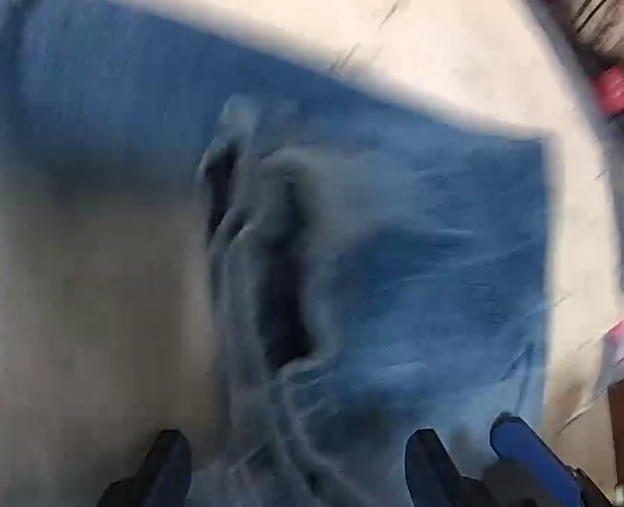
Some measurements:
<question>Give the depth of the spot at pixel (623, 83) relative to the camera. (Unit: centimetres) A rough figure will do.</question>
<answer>42 cm</answer>
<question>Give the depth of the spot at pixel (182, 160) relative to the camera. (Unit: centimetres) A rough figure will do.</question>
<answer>15 cm</answer>
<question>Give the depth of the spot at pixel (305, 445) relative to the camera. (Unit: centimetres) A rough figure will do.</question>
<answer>14 cm</answer>
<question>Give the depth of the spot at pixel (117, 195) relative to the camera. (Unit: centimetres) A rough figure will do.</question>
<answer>13 cm</answer>
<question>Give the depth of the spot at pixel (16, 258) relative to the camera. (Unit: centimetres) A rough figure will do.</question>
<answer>11 cm</answer>
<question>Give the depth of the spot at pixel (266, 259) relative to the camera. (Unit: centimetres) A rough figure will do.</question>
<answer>15 cm</answer>
